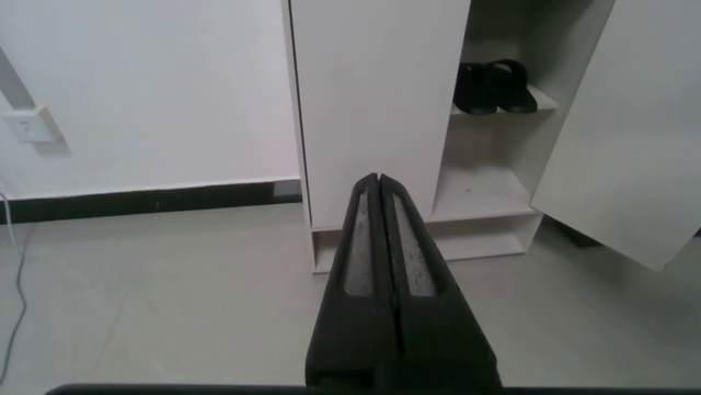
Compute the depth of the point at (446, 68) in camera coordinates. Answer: approximately 50.2 cm
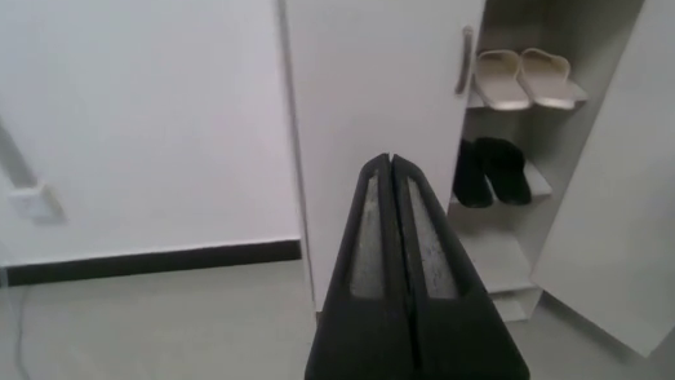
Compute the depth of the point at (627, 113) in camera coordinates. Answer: approximately 57.0 cm
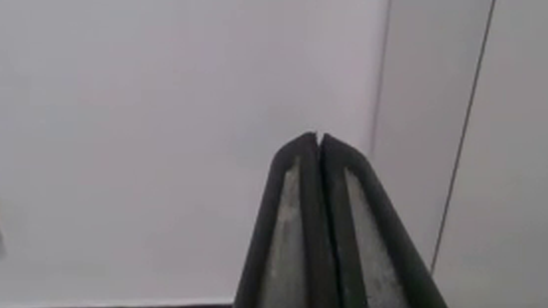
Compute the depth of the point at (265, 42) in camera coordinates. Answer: approximately 72.9 cm
